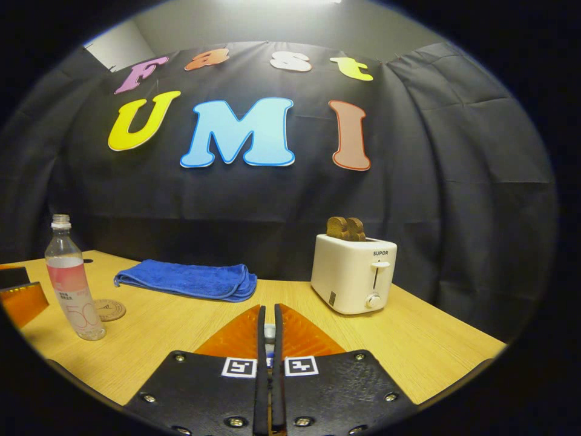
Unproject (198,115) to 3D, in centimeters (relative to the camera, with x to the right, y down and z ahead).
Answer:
(-30.1, -40.7, 52.2)

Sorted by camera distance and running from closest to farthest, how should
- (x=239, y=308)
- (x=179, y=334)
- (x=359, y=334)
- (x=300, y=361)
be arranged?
(x=300, y=361)
(x=179, y=334)
(x=359, y=334)
(x=239, y=308)

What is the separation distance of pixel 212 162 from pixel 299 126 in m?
0.310

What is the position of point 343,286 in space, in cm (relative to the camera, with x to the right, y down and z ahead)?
(10.2, 14.4, 33.2)

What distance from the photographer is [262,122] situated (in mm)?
554

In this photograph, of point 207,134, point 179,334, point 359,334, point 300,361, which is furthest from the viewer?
point 207,134

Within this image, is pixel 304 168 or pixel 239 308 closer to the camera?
pixel 239 308

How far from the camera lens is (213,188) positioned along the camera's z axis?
0.522 m

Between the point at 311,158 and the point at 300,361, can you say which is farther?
the point at 311,158

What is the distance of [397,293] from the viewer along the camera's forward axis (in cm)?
42.9

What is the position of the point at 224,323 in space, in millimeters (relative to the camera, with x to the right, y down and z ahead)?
(-111, 211, 279)

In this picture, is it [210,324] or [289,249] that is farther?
[289,249]

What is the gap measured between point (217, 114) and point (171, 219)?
42.3 cm

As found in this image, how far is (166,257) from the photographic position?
51.3cm

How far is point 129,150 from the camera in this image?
466 millimetres

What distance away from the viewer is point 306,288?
1.622 ft

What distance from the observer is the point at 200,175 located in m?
0.515

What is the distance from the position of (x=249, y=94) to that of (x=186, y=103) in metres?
0.238

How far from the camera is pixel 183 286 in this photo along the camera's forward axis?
14.70 inches

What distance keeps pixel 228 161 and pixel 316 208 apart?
12.03 inches

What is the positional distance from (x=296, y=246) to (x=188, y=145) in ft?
1.627

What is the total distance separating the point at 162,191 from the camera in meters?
0.497

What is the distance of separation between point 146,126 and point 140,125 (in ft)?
0.140
